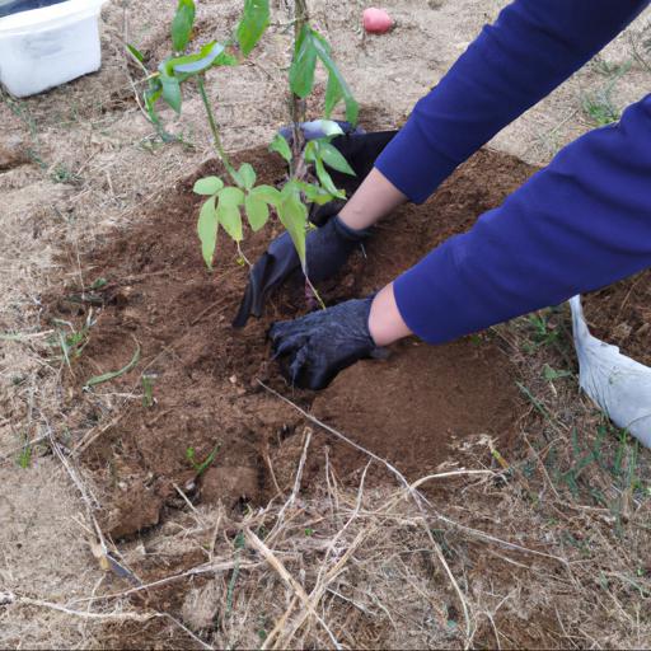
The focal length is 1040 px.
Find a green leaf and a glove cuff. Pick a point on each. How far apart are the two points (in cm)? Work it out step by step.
Green leaf: at (336, 78), depth ≈ 107.4 cm
Glove cuff: at (349, 230), depth ≈ 142.1 cm
Offset across the image ≈ 12.8 cm
Depth offset = 142.1 - 107.4 = 34.7 cm
Straight-line distance = √(offset across the image² + depth offset²) = √(12.8² + 34.7²) = 37.0 cm
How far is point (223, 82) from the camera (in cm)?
182.1
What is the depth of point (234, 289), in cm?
140.5
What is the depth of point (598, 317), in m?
1.369
